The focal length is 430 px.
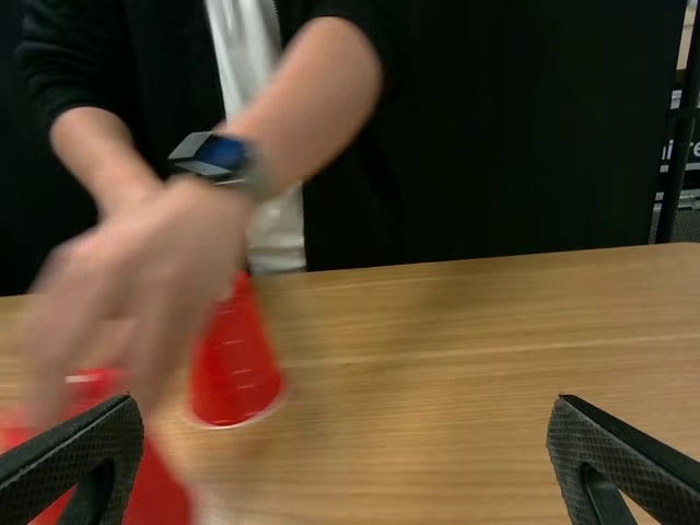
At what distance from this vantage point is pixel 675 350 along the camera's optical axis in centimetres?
38.9

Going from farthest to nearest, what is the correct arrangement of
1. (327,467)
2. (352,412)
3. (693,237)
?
(693,237)
(352,412)
(327,467)

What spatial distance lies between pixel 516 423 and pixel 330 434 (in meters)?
0.147

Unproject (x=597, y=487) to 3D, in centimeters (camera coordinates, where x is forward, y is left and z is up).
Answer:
(8.1, -4.9, -4.3)

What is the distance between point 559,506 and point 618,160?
61.7cm

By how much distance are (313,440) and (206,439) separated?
0.092 meters

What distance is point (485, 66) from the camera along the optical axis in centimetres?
61.8

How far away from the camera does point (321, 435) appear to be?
13.48 inches

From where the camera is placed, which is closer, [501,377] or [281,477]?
[281,477]

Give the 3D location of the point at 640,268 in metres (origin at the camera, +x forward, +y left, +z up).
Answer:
(0.543, -0.384, -0.005)

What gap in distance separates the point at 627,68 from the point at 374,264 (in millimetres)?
486

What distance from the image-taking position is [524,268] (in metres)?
0.581

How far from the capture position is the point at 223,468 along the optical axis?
1.057ft

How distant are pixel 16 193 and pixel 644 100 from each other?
1073mm

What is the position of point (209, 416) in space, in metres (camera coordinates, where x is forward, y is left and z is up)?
(0.365, 0.115, -0.131)

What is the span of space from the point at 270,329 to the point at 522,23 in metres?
0.553

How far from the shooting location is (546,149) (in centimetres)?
66.9

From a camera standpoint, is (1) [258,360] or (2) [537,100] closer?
(1) [258,360]

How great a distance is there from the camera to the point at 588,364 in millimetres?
385

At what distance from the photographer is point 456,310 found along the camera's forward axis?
500 mm

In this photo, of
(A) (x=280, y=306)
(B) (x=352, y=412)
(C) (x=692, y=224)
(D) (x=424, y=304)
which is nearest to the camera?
(B) (x=352, y=412)

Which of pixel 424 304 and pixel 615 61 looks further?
pixel 615 61

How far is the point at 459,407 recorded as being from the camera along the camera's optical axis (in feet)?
1.162
